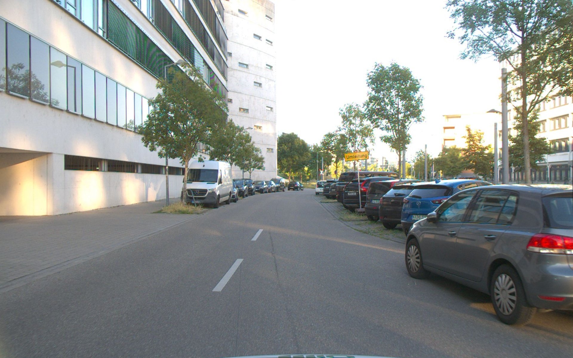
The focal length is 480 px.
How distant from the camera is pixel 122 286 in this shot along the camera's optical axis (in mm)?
7003

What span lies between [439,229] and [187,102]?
16903mm

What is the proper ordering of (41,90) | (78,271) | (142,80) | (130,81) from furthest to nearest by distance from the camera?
1. (142,80)
2. (130,81)
3. (41,90)
4. (78,271)

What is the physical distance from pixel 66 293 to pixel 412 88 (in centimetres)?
1812

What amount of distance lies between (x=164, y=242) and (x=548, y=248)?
9349 mm

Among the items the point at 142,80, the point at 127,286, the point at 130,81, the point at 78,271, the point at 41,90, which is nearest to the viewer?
the point at 127,286

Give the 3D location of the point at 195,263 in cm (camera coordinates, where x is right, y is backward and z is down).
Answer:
(-174, -884, 153)

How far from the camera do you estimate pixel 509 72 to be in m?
9.99

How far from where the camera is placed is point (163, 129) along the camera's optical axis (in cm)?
2257

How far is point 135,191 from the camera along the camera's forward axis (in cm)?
2820

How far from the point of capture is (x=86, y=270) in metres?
8.31

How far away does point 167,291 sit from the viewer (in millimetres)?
6775

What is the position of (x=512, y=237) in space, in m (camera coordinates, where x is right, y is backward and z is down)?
(2.42, -5.25, 0.64)

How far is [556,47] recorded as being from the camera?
32.5ft

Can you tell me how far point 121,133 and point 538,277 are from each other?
80.3 ft

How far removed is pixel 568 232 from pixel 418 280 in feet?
10.0

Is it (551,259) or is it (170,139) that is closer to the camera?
(551,259)

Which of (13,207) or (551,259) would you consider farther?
(13,207)

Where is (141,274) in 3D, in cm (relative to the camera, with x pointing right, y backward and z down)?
(-242, -779, 152)

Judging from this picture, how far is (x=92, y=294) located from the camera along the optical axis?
6.57 metres

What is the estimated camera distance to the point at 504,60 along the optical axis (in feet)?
36.3

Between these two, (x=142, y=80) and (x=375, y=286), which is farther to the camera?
(x=142, y=80)

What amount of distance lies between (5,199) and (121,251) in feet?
36.2
